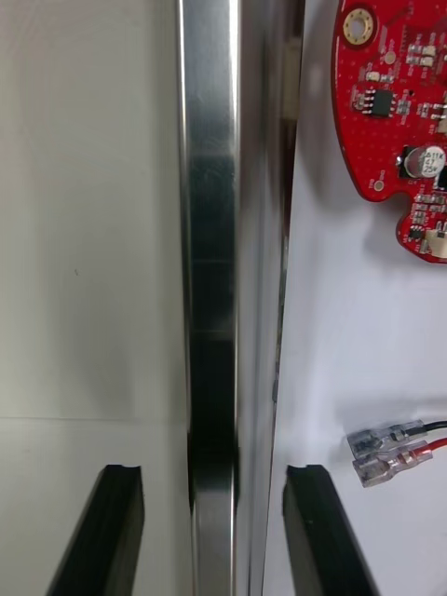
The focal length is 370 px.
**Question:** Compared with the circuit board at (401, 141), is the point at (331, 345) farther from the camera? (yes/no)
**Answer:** Yes.

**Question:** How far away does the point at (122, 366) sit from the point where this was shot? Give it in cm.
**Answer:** I'd say 11.1 centimetres.

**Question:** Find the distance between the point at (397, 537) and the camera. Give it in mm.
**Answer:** Roughly 126 millimetres.

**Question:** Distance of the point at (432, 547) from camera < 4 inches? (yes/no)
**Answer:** No.

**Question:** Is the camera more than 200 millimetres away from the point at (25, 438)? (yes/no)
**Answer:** No.

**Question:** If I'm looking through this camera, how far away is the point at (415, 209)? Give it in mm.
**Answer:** I'd say 83 millimetres.

